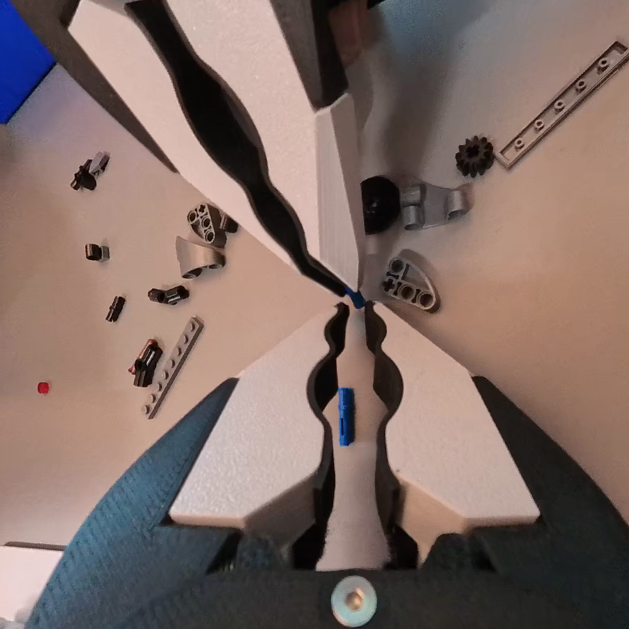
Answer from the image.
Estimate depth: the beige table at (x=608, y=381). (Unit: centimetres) 10.6 cm or so.
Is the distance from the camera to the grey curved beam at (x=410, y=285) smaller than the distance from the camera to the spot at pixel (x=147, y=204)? Yes.
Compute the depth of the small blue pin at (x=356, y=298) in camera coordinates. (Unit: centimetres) Maybe 14.3 cm.
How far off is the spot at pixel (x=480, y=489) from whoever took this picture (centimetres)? Looks like 6.2 cm.
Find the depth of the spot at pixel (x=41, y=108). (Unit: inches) Depth: 12.7 in.
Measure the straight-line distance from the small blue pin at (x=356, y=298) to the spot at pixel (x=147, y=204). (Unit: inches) ~6.3 in
